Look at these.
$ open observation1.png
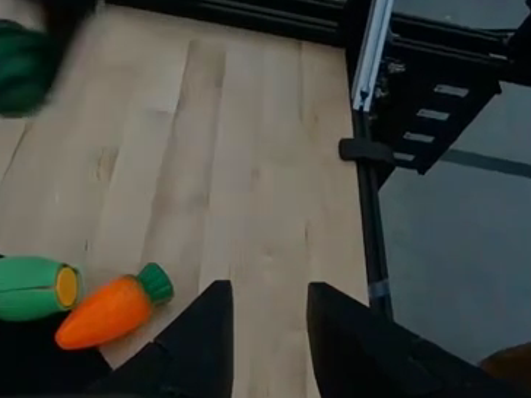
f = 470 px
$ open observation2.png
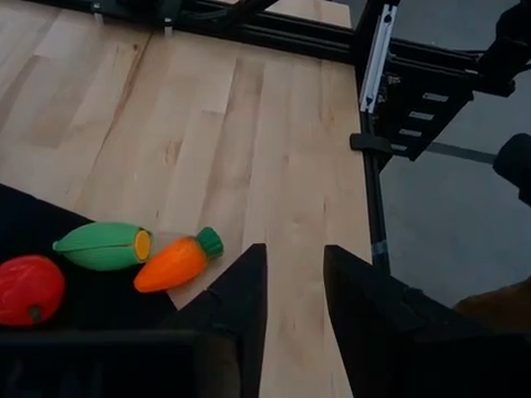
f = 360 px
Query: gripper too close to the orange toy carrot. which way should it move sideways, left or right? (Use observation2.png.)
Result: right
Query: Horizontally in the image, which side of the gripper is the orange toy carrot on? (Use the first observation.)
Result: left
